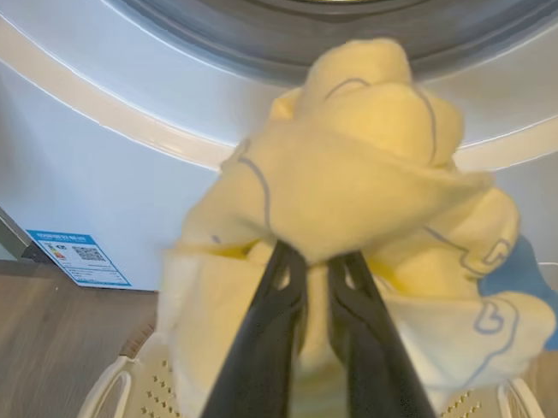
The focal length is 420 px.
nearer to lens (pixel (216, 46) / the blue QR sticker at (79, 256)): Pixel (216, 46)
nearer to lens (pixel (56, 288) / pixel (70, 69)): Pixel (70, 69)
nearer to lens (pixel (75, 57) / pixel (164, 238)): Pixel (75, 57)
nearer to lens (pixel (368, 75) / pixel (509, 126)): Pixel (368, 75)
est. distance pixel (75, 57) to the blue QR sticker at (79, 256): 0.255 meters
